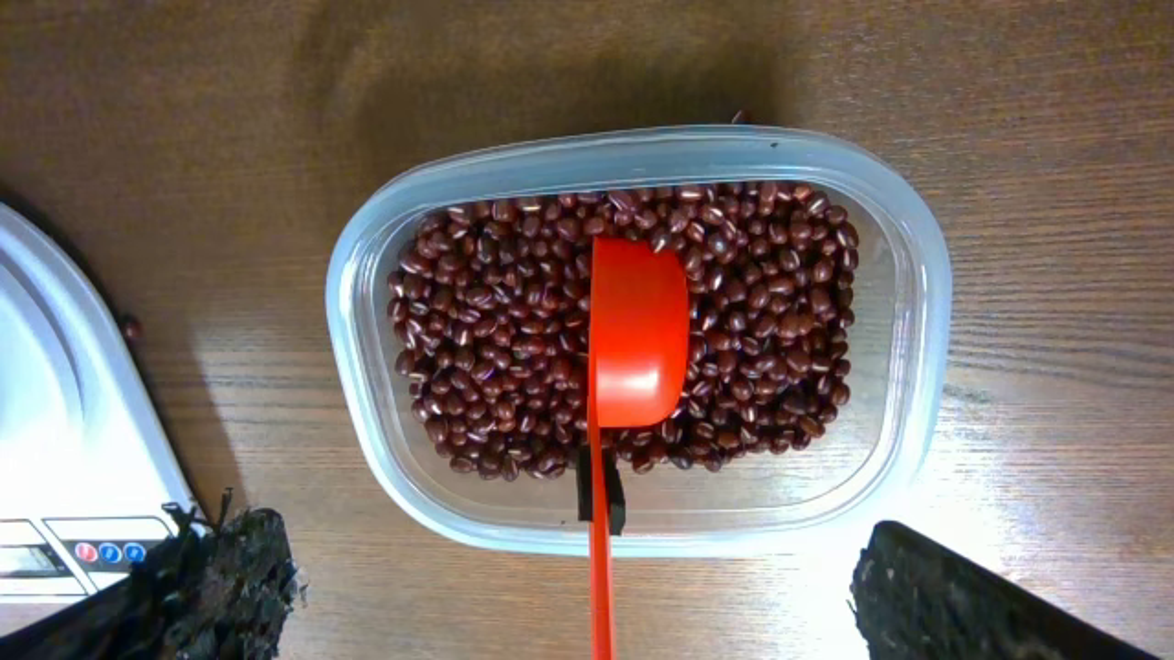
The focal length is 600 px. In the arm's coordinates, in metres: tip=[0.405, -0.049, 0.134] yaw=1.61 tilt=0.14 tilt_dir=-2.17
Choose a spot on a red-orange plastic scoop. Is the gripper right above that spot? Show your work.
Red-orange plastic scoop: pixel (637, 354)
Spot straight below the gripper: (613, 362)
Offset right in the image: about 0.006 m
Offset up in the image: about 0.002 m
Image right, in the arm's axes = (cos(yaw), sin(yaw)) = (cos(1.61), sin(1.61)) = (-0.039, 0.999)
Image up, in the arm's axes = (-sin(yaw), cos(yaw)) = (-0.999, -0.039)
Move = offset right * image right + offset up * image up = 0.006 * (-0.039, 0.999) + 0.002 * (-0.999, -0.039) = (-0.002, 0.006) m
Goal = tip + move = (0.405, -0.049) + (-0.002, 0.006) = (0.403, -0.043) m
Length of the move = sqrt((-0.002)^2 + 0.006^2) = 0.006 m
Lined up (within 0.02 m)? 0.006 < 0.02, so yes
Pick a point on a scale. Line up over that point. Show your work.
Scale: pixel (92, 477)
Spot straight below the gripper: (613, 362)
Offset right in the image: about -0.238 m
Offset up in the image: about -0.090 m
Image right, in the arm's axes = (cos(yaw), sin(yaw)) = (cos(1.61), sin(1.61)) = (-0.039, 0.999)
Image up, in the arm's axes = (-sin(yaw), cos(yaw)) = (-0.999, -0.039)
Move = offset right * image right + offset up * image up = -0.238 * (-0.039, 0.999) + (-0.090) * (-0.999, -0.039) = (0.099, -0.234) m
Goal = tip + move = (0.405, -0.049) + (0.099, -0.234) = (0.504, -0.283) m
Length of the move = sqrt(0.099^2 + (-0.234)^2) = 0.254 m
Already lined up (within 0.02 m)? 0.254 >= 0.02, so no
